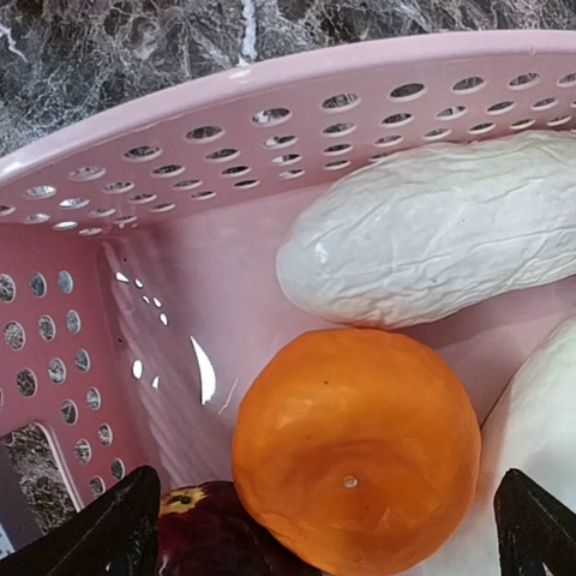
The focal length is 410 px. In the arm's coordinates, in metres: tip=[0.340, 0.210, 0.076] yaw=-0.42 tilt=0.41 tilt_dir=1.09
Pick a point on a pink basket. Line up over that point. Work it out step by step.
Pink basket: at (118, 243)
Where the gripper would land: (327, 478)
Error right in the image ≈ -0.082 m
Error up in the image ≈ 0.068 m
Image right, in the arm's axes = (cos(yaw), sin(yaw)) = (cos(-0.42), sin(-0.42)) = (0.913, -0.408)
Image up, in the arm's axes = (-sin(yaw), cos(yaw)) = (0.408, 0.913)
Move = error right * image right + error up * image up = -0.082 * (0.913, -0.408) + 0.068 * (0.408, 0.913) = (-0.047, 0.096) m
Target = tip + move = (0.340, 0.210) + (-0.047, 0.096) = (0.293, 0.306) m
Distance to move = sqrt((-0.047)^2 + 0.096^2) = 0.107 m
Lined up before the move (within 0.02 m)? 0.107 >= 0.02, so no
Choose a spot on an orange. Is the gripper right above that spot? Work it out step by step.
Orange: at (355, 449)
Where the gripper would land: (327, 478)
Error right in the image ≈ 0.007 m
Error up in the image ≈ 0.011 m
Image right, in the arm's axes = (cos(yaw), sin(yaw)) = (cos(-0.42), sin(-0.42)) = (0.913, -0.408)
Image up, in the arm's axes = (-sin(yaw), cos(yaw)) = (0.408, 0.913)
Move = error right * image right + error up * image up = 0.007 * (0.913, -0.408) + 0.011 * (0.408, 0.913) = (0.011, 0.007) m
Target = tip + move = (0.340, 0.210) + (0.011, 0.007) = (0.351, 0.217) m
Distance to move = sqrt(0.011^2 + 0.007^2) = 0.013 m
Lined up (within 0.02 m)? 0.013 < 0.02, so yes
